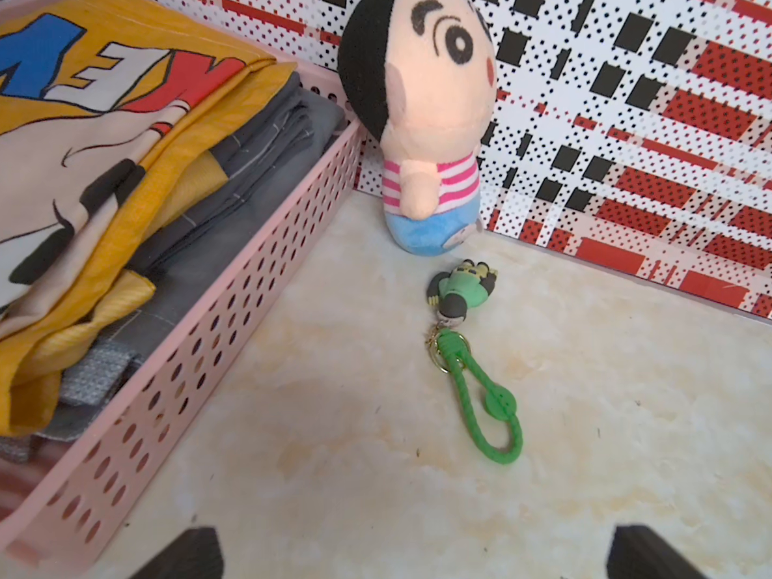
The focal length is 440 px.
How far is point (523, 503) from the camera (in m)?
0.26
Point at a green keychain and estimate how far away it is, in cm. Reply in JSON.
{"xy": [461, 287], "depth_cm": 32.7}
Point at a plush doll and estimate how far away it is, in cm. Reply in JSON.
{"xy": [417, 49], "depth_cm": 25.2}
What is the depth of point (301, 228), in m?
0.30
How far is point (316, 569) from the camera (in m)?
0.21
